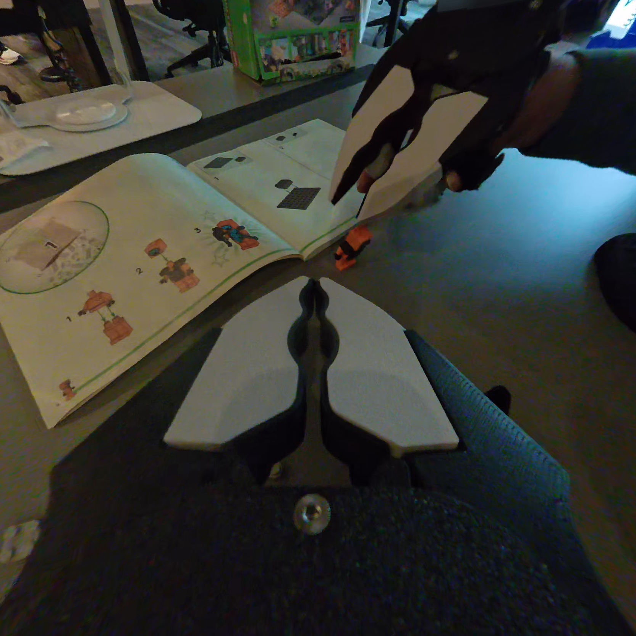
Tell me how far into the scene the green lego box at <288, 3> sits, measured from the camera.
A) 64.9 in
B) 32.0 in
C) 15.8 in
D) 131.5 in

C) 15.8 in

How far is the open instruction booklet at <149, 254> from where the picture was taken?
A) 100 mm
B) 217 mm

B) 217 mm

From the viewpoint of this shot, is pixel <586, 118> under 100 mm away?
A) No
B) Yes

A) No

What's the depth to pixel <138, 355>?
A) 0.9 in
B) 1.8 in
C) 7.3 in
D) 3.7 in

C) 7.3 in

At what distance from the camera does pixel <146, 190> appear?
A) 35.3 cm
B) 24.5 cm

B) 24.5 cm

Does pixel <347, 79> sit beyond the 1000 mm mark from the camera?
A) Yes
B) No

B) No

